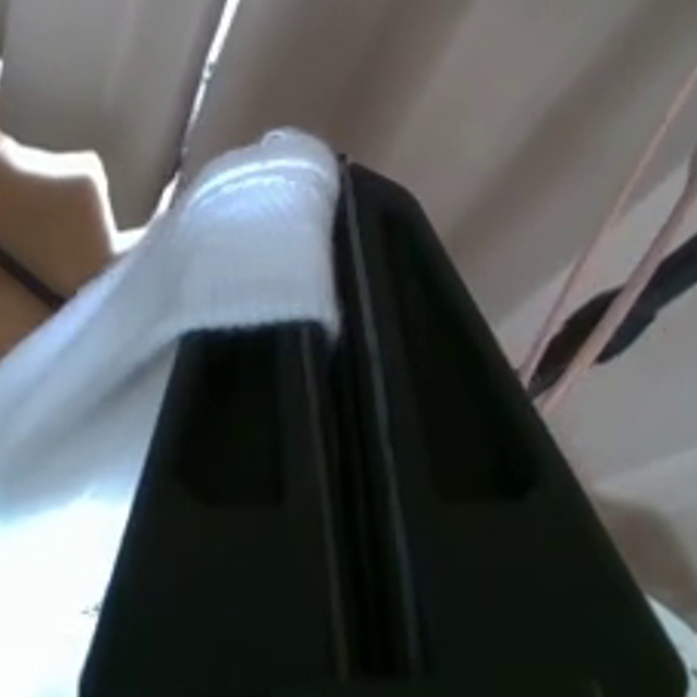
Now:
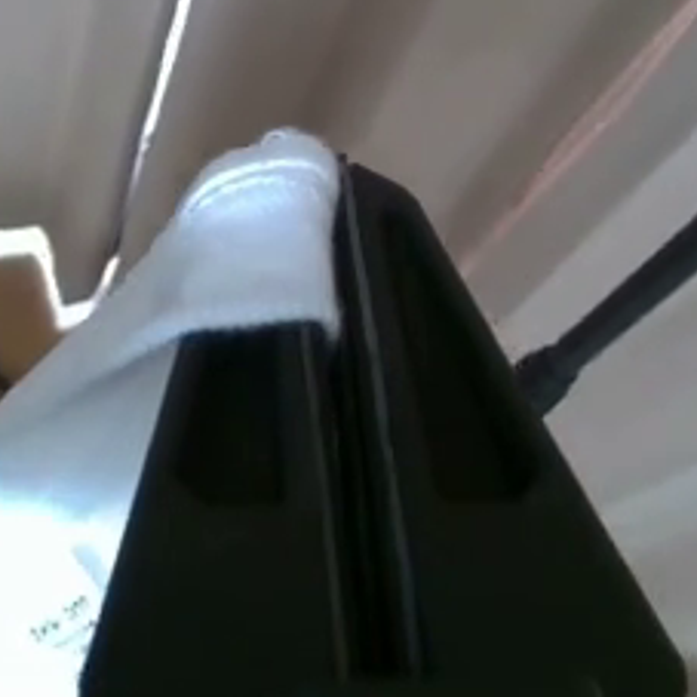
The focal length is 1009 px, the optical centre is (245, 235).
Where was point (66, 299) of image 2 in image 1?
[120, 224]
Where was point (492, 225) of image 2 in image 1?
[559, 171]
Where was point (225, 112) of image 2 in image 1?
[291, 43]
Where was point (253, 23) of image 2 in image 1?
out of view
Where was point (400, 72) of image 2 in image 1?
[476, 9]
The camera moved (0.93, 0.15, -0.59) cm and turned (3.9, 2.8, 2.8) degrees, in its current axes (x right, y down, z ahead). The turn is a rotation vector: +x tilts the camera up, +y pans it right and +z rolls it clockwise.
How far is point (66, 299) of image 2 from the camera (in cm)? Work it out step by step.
Match in image 1: (120, 224)
Lens distortion: small
With the camera's turn undone = (120, 224) rotated by (-3.9, -2.8, -2.8) degrees = (71, 300)
Shift in x = 71 − 66 = 5 px, too small to triangulate
Estimated depth ≈ 140.7 cm
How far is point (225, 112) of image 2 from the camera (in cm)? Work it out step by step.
Match in image 1: (291, 43)
Lens distortion: small
With the camera's turn undone = (291, 43) rotated by (-3.9, -2.8, -2.8) degrees = (234, 113)
Shift in x = 234 − 225 = 9 px, too small to triangulate
Estimated depth ≈ 99.9 cm
